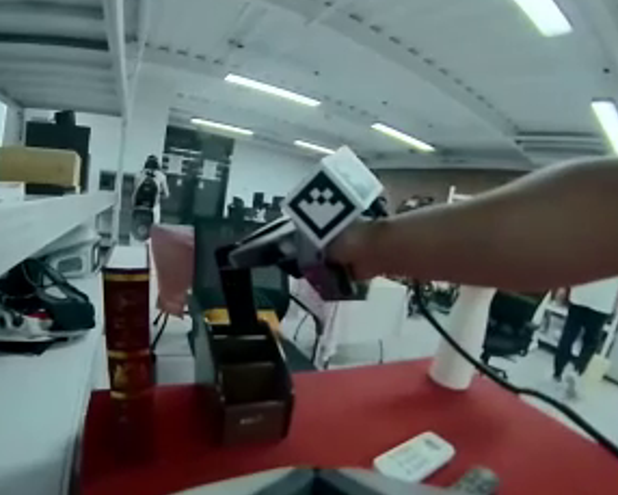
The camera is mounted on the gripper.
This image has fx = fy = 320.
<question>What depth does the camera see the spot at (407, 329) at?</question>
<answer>3426 millimetres</answer>
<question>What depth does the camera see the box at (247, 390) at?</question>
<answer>404 millimetres</answer>
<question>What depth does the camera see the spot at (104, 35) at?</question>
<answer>708 millimetres</answer>
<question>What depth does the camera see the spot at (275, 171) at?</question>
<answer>5453 millimetres</answer>
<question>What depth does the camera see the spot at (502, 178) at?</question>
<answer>4636 millimetres</answer>
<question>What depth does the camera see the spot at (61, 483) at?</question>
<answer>307 millimetres</answer>
